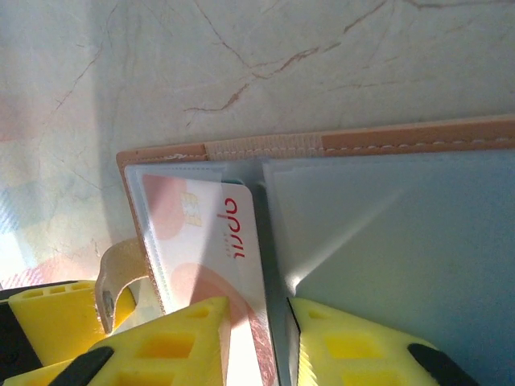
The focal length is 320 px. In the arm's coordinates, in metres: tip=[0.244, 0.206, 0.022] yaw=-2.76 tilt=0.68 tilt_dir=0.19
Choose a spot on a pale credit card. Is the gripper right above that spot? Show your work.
Pale credit card: pixel (218, 242)
Spot straight below the gripper: (263, 309)
Gap right in the image ≈ -0.018 m
Gap up in the image ≈ 0.017 m
Image right, in the arm's axes = (cos(yaw), sin(yaw)) = (cos(-2.76), sin(-2.76)) = (-0.928, -0.372)
Image up, in the arm's axes = (-sin(yaw), cos(yaw)) = (0.372, -0.928)
Move = gap right × image right + gap up × image up = -0.018 × (-0.928, -0.372) + 0.017 × (0.372, -0.928) = (0.023, -0.009) m
Goal = tip + move = (0.244, 0.206) + (0.023, -0.009) = (0.267, 0.197) m
Length of the move = √(0.023² + (-0.009)²) = 0.025 m
Lined up (within 0.02 m)? 0.025 ≥ 0.02, so no
